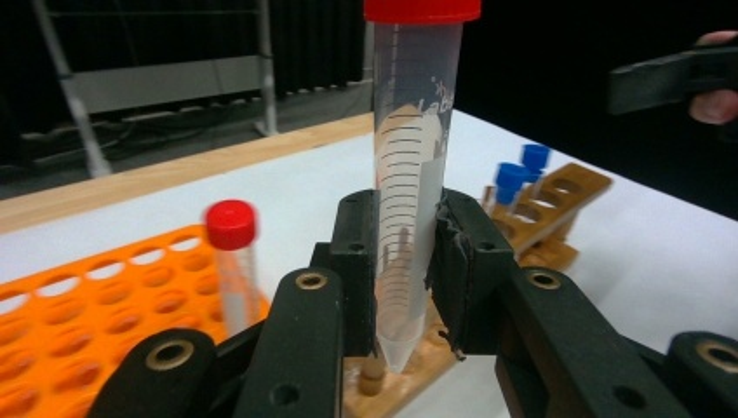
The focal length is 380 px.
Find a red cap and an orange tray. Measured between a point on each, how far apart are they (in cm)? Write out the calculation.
Red cap: at (232, 213), depth: about 14.9 cm
Orange tray: at (80, 309), depth: about 19.7 cm
Offset in the image plane: about 11.0 cm
Depth offset = 19.7 - 14.9 = 4.8 cm
Distance = sqrt(offset in the image plane^2 + depth offset^2) = sqrt(11.0^2 + 4.8^2) = 12.0 cm
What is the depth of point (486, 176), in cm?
45.7
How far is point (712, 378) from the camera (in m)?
0.053
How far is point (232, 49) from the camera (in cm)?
195.2
